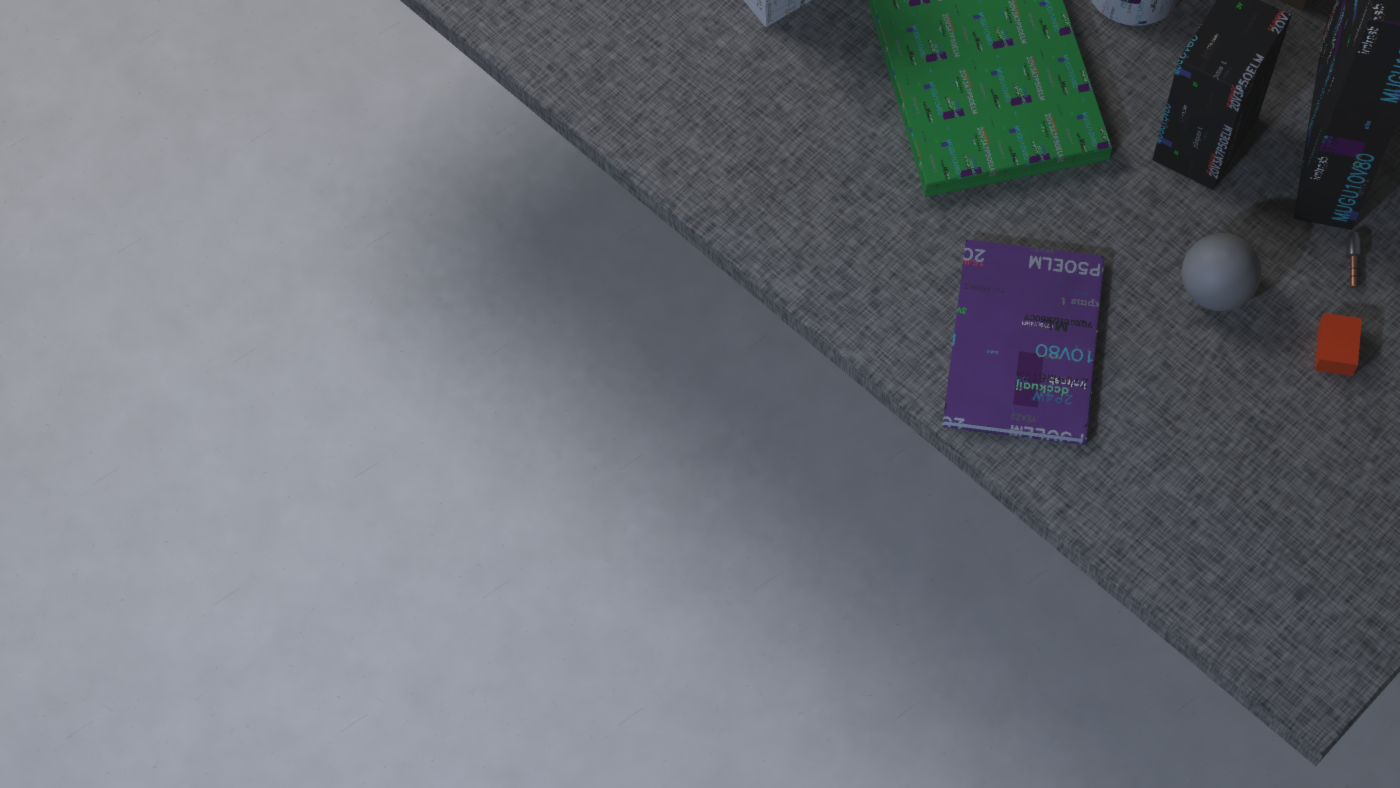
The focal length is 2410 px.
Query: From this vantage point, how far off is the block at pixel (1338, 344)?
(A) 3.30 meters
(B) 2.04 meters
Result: B
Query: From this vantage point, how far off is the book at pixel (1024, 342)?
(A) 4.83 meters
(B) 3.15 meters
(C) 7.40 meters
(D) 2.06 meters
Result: D
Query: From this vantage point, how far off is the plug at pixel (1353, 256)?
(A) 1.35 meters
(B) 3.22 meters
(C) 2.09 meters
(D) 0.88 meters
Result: C
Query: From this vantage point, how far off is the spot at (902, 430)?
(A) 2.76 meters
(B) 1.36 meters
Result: A
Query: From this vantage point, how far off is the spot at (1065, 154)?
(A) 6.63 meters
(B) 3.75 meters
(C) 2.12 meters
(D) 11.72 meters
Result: C
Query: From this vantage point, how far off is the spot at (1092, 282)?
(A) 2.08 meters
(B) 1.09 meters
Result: A
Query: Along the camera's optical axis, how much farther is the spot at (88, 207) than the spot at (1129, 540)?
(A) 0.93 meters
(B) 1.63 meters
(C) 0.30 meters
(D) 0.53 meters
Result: A
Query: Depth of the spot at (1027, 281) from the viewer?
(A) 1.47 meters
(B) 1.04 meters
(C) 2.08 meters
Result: C
